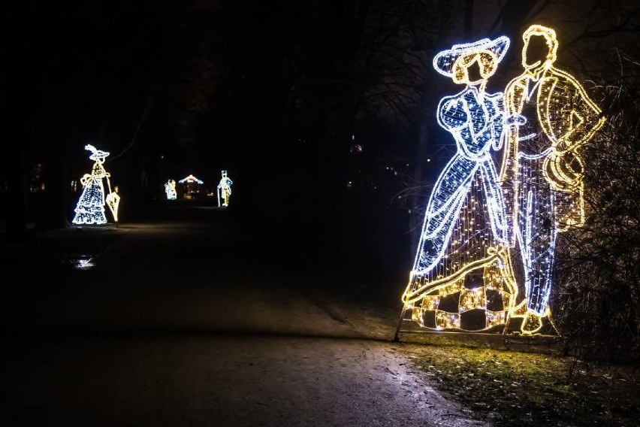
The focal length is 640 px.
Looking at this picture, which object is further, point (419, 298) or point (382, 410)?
point (419, 298)

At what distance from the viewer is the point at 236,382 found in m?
6.79

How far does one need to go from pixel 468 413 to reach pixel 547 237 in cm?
225

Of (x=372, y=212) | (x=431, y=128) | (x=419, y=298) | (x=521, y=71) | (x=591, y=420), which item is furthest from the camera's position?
(x=372, y=212)

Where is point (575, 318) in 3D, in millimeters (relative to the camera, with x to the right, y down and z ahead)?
(2341, 959, 5852)

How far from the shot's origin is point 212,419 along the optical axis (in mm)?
5602

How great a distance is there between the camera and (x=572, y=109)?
23.6 ft

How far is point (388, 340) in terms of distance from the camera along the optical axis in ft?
30.2

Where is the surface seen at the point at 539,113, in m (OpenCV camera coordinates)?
(2.68, -1.21, 7.80)

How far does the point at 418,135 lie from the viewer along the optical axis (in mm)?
14617

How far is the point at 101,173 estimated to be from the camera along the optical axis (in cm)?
3166

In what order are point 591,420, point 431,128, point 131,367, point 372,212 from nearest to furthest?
point 591,420 → point 131,367 → point 431,128 → point 372,212

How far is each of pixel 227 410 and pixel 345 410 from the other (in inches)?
43.1

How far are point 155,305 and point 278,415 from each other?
6160 mm

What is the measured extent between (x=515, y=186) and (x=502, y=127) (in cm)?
80

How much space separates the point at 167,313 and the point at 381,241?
14757 millimetres

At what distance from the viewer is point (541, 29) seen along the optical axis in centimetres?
821

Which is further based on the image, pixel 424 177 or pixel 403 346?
pixel 424 177

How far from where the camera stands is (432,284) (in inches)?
344

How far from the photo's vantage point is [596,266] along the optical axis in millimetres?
5531

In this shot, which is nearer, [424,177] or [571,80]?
[571,80]

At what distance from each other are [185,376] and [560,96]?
546 cm

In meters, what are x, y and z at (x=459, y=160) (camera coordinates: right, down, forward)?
(1.91, -0.73, 8.76)
